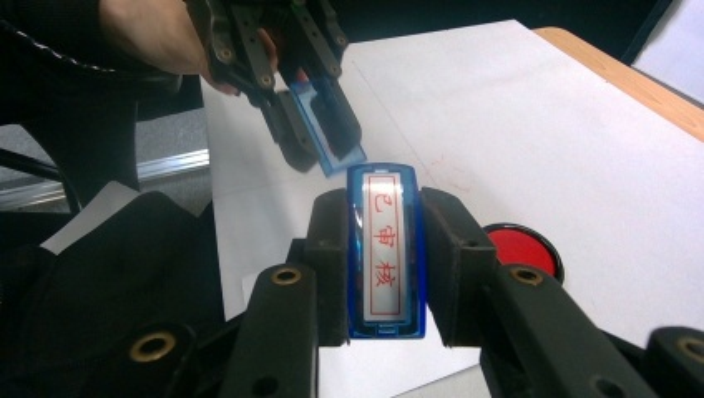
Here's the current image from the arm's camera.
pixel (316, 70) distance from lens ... 21 cm
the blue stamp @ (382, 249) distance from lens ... 9 cm
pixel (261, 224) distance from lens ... 31 cm
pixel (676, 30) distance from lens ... 145 cm
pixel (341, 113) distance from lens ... 20 cm
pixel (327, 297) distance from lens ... 8 cm
